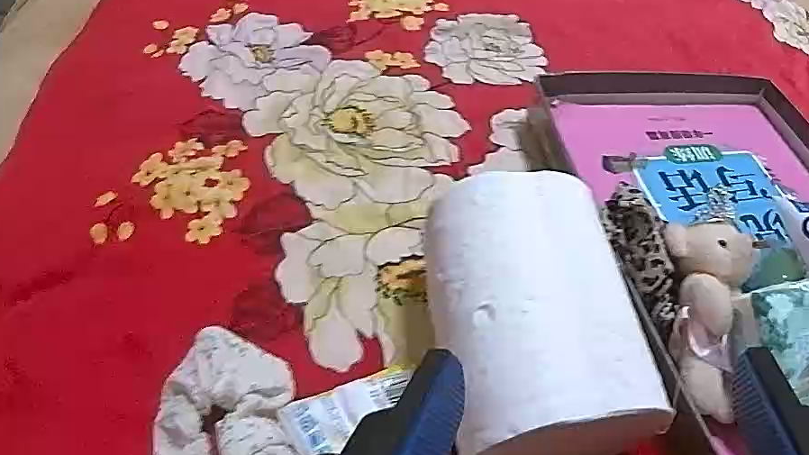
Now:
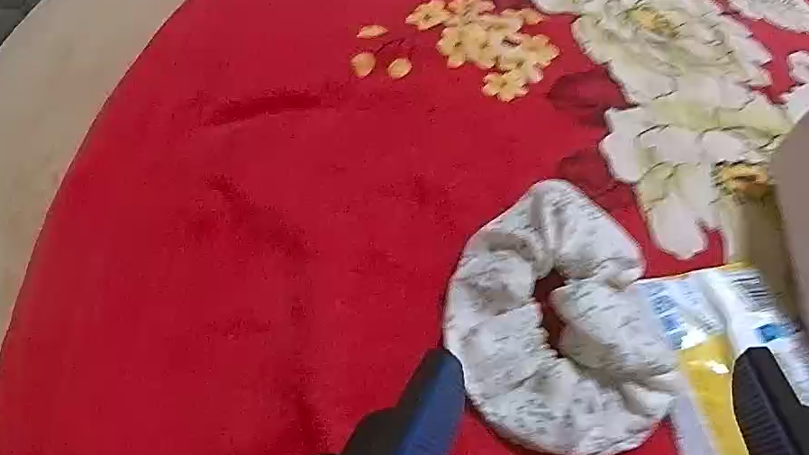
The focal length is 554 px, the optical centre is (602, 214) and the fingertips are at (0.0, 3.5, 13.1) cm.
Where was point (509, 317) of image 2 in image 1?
[185, 452]
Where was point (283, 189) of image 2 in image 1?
[45, 362]
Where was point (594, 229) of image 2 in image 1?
[236, 367]
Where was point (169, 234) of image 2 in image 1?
out of view
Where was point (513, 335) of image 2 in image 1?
out of view
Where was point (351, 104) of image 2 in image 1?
[92, 272]
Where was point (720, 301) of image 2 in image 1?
[356, 413]
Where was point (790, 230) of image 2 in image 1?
[434, 327]
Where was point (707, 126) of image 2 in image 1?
[379, 226]
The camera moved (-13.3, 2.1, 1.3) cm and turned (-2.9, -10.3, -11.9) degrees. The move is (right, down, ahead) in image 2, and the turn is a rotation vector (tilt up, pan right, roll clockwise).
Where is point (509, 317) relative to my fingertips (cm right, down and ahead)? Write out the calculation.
Match in image 1: (185, 452)
Lens distortion: too large to triangulate
Depth by eye ≈ 19.9 cm
Right of the camera = (x - centre x) × depth / focal length = (509 - 602) × 19.9 / 554 = -3.3 cm
Down from the camera = (y - centre y) × depth / focal length = (317 - 214) × 19.9 / 554 = 3.7 cm
From the fingertips = (right, down, depth) - fingertips = (-3.3, 3.7, 19.9) - (0.0, 3.5, 13.1) = (-3.3, 0.2, 6.8) cm
Is that point where the fingertips would close? no
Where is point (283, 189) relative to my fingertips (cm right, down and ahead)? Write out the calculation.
Match in image 1: (45, 362)
Lens distortion: too large to triangulate
Depth by eye ≈ 22.0 cm
Right of the camera ≈ -14.4 cm
Down from the camera ≈ -1.1 cm
From the fingertips = (right, down, depth) - fingertips = (-14.4, -1.1, 22.0) - (0.0, 3.5, 13.1) = (-14.4, -4.6, 8.9) cm
Is that point where the fingertips would close? no
